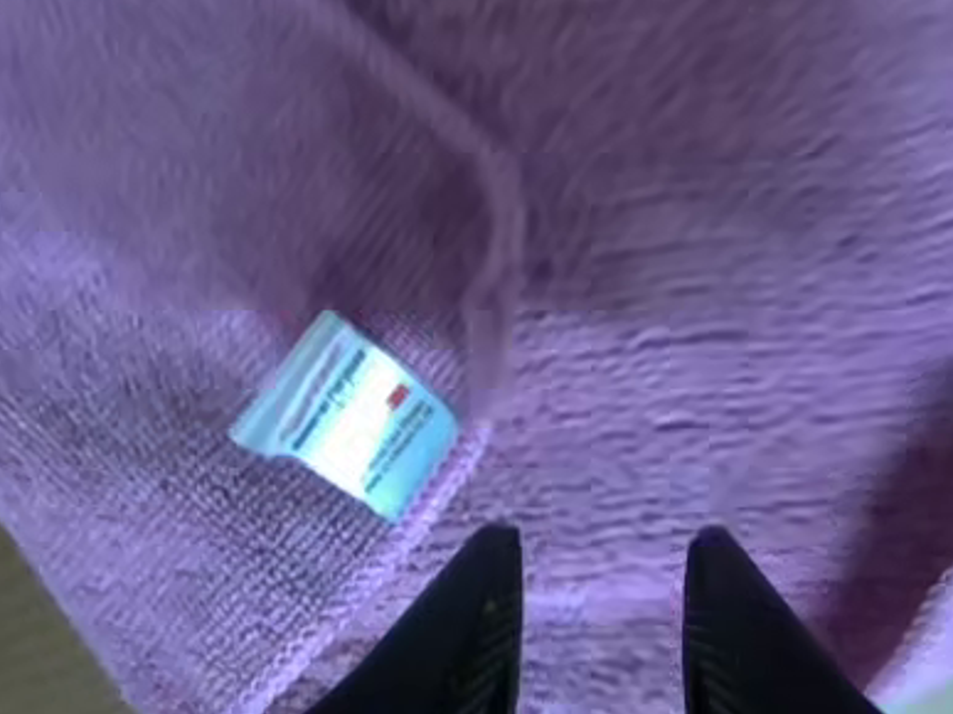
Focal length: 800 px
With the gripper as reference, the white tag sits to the left.
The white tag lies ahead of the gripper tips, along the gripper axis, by 3.4 centimetres.
